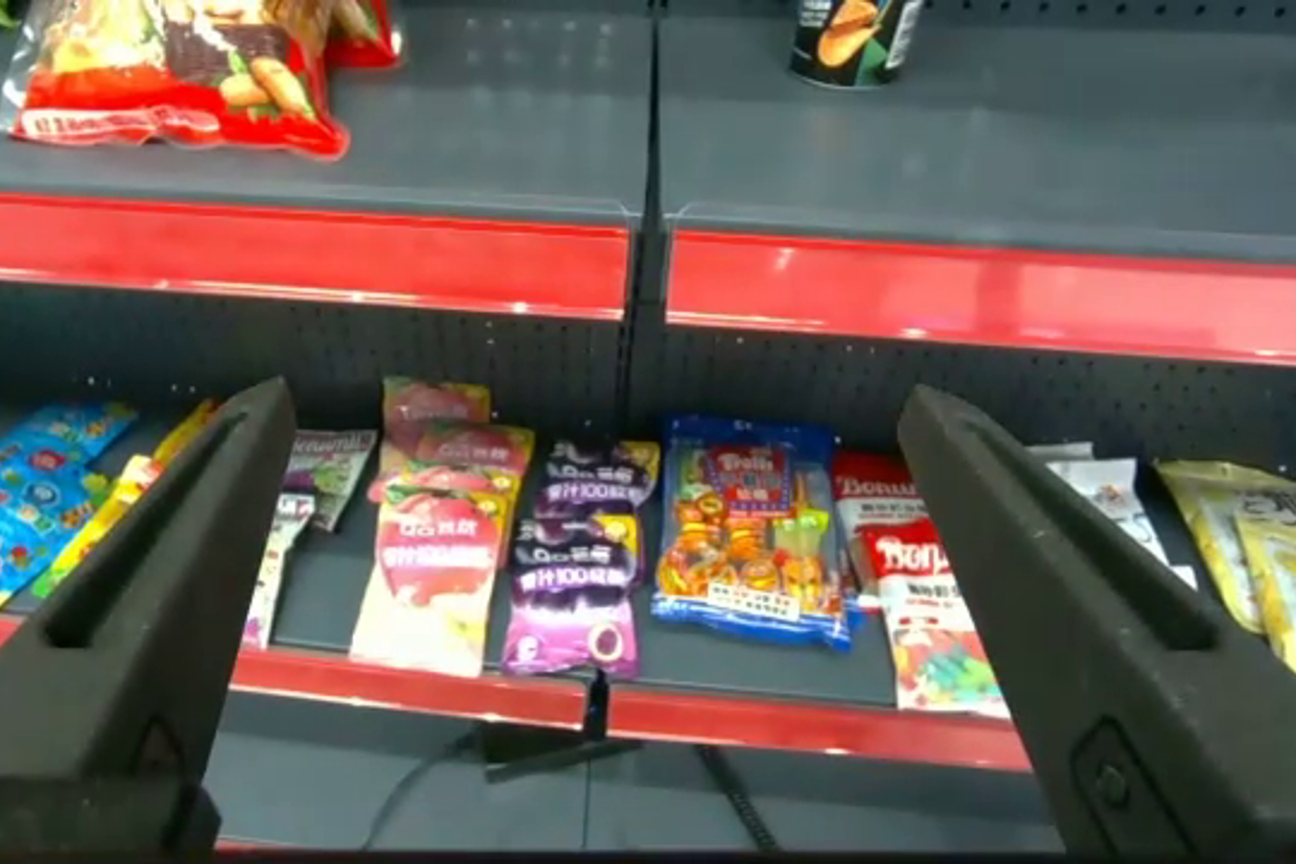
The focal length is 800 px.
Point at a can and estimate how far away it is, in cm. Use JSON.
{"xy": [858, 56], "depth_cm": 44.3}
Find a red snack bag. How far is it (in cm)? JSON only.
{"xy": [195, 73], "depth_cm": 39.2}
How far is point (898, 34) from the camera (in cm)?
43.7
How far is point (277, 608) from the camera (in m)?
0.674
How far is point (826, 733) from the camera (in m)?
0.621
